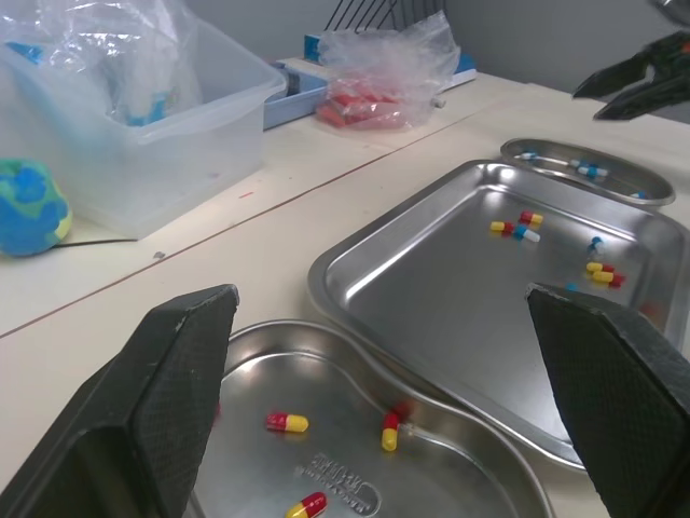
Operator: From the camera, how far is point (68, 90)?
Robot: 0.271 metres
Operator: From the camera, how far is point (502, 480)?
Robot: 0.186 metres
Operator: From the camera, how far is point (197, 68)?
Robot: 0.416 metres
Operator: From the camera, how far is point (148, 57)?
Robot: 0.329 metres
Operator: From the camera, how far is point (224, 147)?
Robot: 0.375 metres
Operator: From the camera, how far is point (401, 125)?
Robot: 0.551 metres
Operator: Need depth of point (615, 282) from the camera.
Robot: 0.322 metres
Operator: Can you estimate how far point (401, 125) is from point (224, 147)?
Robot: 0.262 metres
